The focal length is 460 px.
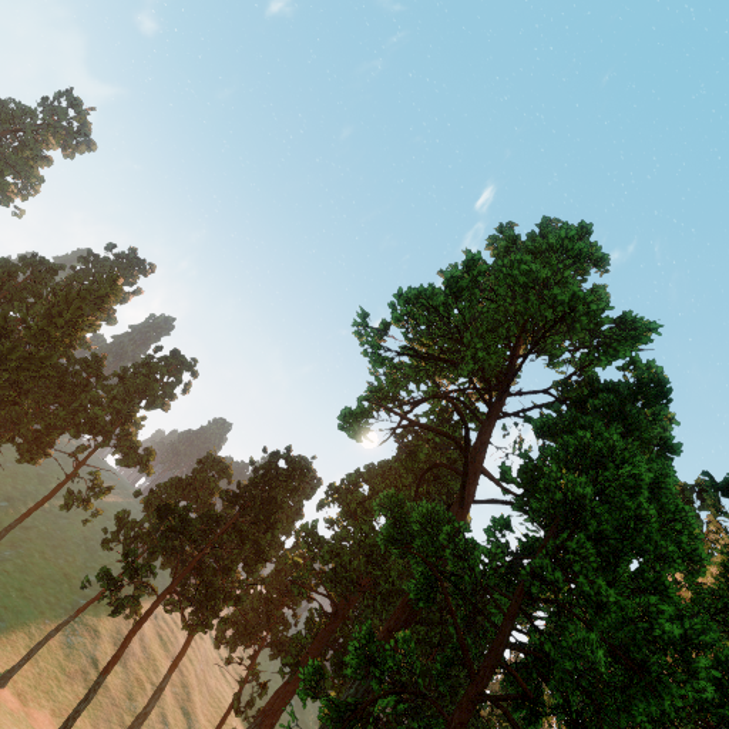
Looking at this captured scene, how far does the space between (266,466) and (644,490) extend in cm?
2672

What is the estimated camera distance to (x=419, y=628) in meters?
29.0

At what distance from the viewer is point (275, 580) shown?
44.9m

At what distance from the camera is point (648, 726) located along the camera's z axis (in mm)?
12811

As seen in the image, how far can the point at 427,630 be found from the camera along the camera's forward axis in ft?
96.2

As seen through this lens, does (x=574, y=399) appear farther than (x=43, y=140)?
No

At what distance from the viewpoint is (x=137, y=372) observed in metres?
48.7

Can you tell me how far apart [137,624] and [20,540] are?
148ft

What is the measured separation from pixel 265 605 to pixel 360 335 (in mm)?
31274

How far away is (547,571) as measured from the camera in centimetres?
1522

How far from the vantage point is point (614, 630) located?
1496 cm

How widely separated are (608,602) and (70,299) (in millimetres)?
55310

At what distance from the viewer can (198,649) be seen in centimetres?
6809

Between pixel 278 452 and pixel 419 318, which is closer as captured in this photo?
pixel 419 318

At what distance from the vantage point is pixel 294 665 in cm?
3203

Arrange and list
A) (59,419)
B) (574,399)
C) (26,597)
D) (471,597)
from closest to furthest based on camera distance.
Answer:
(471,597), (574,399), (59,419), (26,597)

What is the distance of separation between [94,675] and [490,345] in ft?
168

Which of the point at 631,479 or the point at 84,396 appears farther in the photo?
the point at 84,396

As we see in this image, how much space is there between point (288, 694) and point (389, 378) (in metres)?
21.4

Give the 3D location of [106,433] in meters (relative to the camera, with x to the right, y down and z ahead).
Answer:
(-24.34, 6.52, 41.53)

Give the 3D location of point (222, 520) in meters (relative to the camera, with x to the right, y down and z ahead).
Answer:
(-10.79, 11.85, 33.94)

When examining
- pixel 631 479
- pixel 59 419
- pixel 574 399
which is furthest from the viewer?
pixel 59 419

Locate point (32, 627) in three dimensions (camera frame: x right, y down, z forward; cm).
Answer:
(-3321, 2624, 4353)
